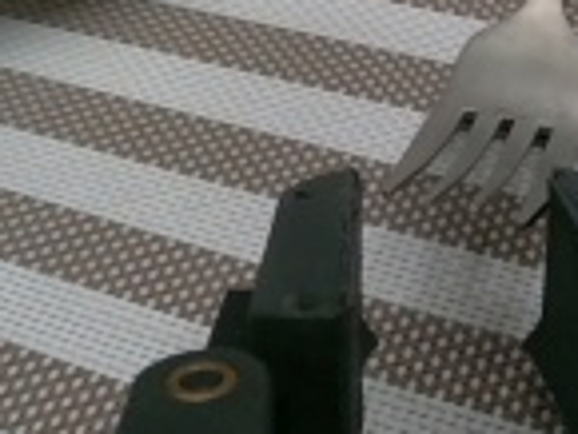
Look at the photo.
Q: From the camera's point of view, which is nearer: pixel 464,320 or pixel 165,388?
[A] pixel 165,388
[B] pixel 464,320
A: [A]
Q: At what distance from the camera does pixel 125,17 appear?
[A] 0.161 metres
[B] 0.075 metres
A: [A]
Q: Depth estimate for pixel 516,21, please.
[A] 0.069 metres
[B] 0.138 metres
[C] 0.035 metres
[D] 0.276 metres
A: [B]
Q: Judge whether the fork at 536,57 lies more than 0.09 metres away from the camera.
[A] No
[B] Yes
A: [B]
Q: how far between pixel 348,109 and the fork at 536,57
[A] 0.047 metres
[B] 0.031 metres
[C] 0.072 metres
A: [B]
